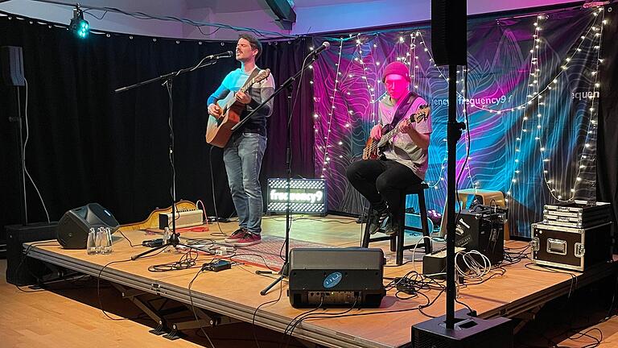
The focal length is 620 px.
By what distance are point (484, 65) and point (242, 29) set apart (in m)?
2.94

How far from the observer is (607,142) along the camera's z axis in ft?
16.1

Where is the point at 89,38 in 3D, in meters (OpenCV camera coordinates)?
(-2.15, -1.33, 6.09)

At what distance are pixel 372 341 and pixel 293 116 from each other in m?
4.77

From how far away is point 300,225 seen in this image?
20.2ft

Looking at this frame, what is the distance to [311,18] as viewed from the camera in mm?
7004

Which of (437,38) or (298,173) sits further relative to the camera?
(298,173)

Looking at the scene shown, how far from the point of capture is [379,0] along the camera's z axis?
647 centimetres

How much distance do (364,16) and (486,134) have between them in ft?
6.44

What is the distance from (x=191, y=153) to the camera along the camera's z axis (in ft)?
22.5

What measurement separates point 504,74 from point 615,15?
3.27 feet

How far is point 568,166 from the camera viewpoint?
510 centimetres

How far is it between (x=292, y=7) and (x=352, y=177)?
338cm

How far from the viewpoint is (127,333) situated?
3.61m

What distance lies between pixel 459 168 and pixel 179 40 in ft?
10.7

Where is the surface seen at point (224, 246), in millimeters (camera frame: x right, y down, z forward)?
(-622, 538, 4582)

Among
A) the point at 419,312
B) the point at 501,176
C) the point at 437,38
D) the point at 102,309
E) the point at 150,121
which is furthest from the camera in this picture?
the point at 150,121

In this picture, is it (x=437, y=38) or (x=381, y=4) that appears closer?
(x=437, y=38)

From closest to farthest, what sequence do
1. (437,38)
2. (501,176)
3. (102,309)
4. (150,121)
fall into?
(437,38), (102,309), (501,176), (150,121)

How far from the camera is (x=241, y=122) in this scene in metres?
3.97

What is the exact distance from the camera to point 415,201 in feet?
20.6

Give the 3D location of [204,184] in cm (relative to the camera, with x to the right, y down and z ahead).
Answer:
(-117, 12, 695)

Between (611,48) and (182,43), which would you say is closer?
(611,48)
